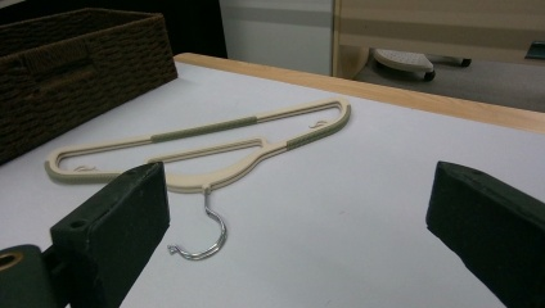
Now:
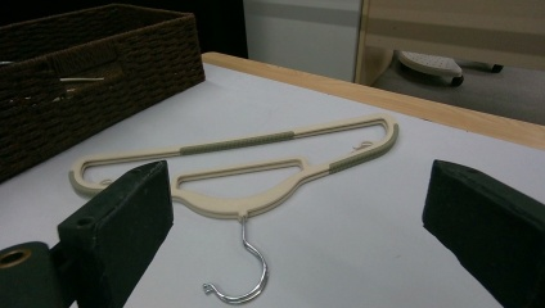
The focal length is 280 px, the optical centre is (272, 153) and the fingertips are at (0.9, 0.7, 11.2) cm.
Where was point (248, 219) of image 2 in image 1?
[211, 191]
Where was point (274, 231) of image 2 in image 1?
[234, 200]
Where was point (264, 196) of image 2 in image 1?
[226, 171]
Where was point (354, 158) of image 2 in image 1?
[309, 135]
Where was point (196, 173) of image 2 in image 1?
[165, 156]
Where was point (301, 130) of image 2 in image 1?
[263, 115]
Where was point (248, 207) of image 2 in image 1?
[211, 180]
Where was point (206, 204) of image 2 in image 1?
[173, 181]
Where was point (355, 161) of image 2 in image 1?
[310, 138]
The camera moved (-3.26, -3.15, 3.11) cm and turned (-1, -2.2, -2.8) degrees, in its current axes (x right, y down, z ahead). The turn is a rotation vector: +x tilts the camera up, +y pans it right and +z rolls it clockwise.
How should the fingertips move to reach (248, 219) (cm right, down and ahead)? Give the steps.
Match in image 1: (211, 191)
Lens distortion: small
Without the rotation = (211, 191) rotated by (1, 2.2, 2.8) degrees = (221, 183)
Shift in y = 183 - 219 = -36 px
Pixels from centre = 183 - 153 = 30 px
Depth = (focal length × move down - pixels from centre × move ahead) / shift = (280 × (-3.15) - 30 × 3.11) / (-36) = (-882 - 93.3) / (-36) = -975.3 / (-36) = 27.1 cm
Right of the camera = (x - centre x) × depth / focal length = (248 - 272) × 27.1 / 280 = -2.3 cm
Down from the camera = (y - centre y) × depth / focal length = (219 - 153) × 27.1 / 280 = 6.4 cm
From the fingertips = (right, down, depth) - fingertips = (-2.3, 6.4, 27.1) - (0.9, 0.7, 11.2) = (-3.2, 5.7, 15.9) cm
Is that point where the fingertips would close? no
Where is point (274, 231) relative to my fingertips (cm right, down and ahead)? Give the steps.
Match in image 1: (234, 200)
Lens distortion: small
Without the rotation = (234, 200) rotated by (1, 2.2, 2.8) degrees = (243, 193)
Shift in y = 193 - 231 = -38 px
Pixels from centre = 193 - 153 = 40 px
Depth = (focal length × move down - pixels from centre × move ahead) / shift = (280 × (-3.15) - 40 × 3.11) / (-38) = (-882 - 124.4) / (-38) = -1006.4 / (-38) = 26.5 cm
Right of the camera = (x - centre x) × depth / focal length = (274 - 272) × 26.5 / 280 = 0.2 cm
Down from the camera = (y - centre y) × depth / focal length = (231 - 153) × 26.5 / 280 = 7.4 cm
From the fingertips = (right, down, depth) - fingertips = (0.2, 7.4, 26.5) - (0.9, 0.7, 11.2) = (-0.7, 6.7, 15.3) cm
Is that point where the fingertips would close? no
